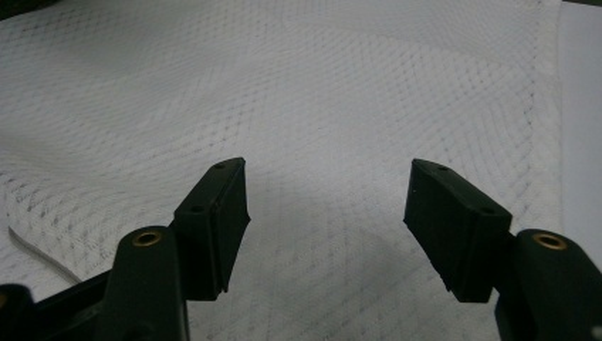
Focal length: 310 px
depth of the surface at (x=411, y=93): 217 mm
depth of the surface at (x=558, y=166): 170 mm
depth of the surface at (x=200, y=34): 265 mm
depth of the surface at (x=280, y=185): 167 mm
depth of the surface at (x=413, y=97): 214 mm
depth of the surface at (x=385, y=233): 148 mm
